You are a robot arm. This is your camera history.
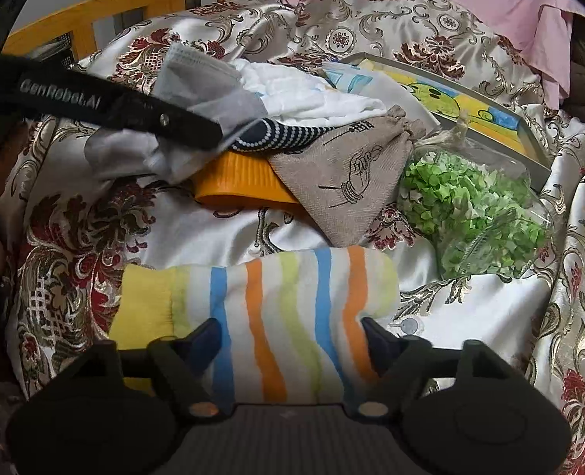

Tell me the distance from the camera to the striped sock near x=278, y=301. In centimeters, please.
12.3cm
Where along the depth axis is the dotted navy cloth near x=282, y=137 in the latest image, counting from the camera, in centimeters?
19.3cm
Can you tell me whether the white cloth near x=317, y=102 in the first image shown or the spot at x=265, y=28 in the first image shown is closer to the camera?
the white cloth near x=317, y=102 in the first image shown
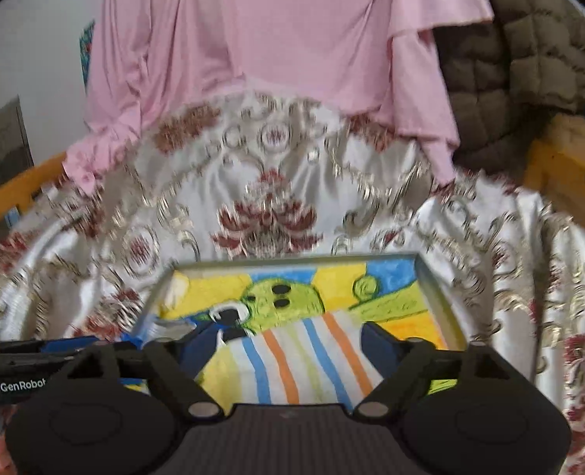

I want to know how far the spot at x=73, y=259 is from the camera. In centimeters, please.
34.0cm
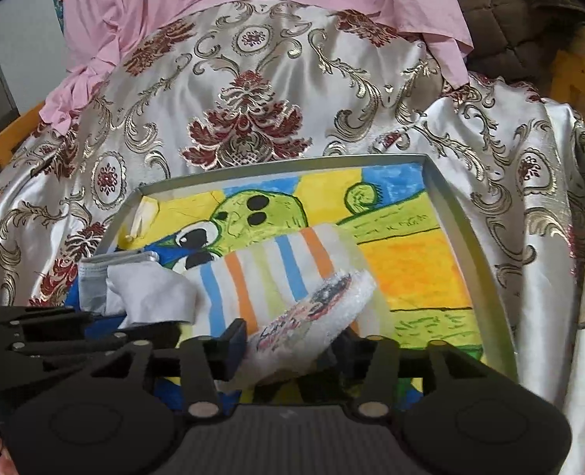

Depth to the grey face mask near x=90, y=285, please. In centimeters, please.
17.7cm
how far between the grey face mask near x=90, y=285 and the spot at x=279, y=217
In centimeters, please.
18.3cm
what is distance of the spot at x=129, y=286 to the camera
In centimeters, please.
17.6cm
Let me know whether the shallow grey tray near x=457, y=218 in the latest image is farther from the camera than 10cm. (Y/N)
Y
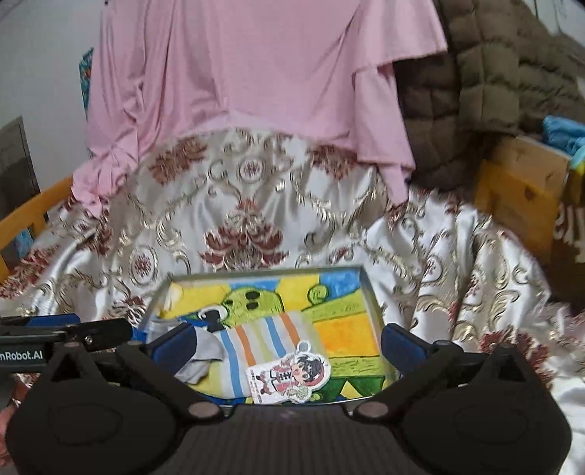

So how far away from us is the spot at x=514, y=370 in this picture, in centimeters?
6.3cm
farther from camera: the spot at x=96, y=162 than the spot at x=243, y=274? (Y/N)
Y
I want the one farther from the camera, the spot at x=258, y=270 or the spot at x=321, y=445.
the spot at x=258, y=270
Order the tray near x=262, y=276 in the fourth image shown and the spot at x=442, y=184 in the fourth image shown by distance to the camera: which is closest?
the tray near x=262, y=276 in the fourth image shown
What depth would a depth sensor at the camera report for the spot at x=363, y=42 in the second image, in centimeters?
67.4cm
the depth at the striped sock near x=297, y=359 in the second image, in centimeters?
24.7cm
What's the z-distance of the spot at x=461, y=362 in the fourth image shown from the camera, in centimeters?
7.4cm
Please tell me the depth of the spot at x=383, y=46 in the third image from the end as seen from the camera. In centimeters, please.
62.3cm
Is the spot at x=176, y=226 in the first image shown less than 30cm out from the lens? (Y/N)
Y
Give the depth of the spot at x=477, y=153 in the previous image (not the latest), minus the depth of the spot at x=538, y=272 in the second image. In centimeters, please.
4.6cm
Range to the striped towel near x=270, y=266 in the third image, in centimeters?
21.8cm
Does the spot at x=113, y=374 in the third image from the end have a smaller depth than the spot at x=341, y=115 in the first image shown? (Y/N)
Y
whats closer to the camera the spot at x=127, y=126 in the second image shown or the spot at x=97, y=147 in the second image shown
the spot at x=97, y=147 in the second image shown
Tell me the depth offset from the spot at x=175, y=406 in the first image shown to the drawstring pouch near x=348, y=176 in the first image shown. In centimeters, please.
14.7cm
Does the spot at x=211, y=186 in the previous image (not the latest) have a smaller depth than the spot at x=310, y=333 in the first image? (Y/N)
N
